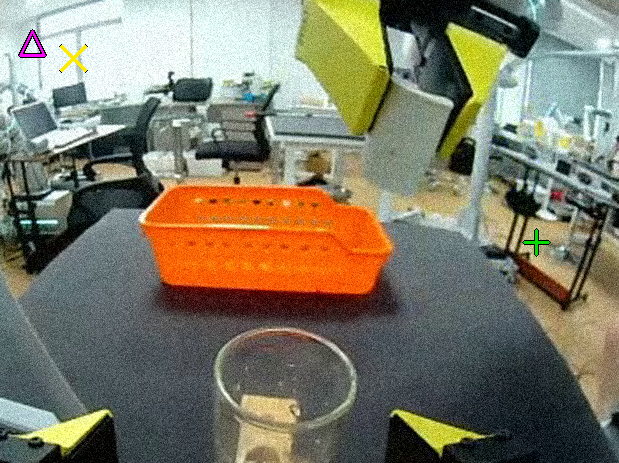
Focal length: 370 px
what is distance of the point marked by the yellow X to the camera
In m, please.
4.43
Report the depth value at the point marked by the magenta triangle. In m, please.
4.18
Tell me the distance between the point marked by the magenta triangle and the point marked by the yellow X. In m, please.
0.89
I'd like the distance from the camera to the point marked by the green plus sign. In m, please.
2.98
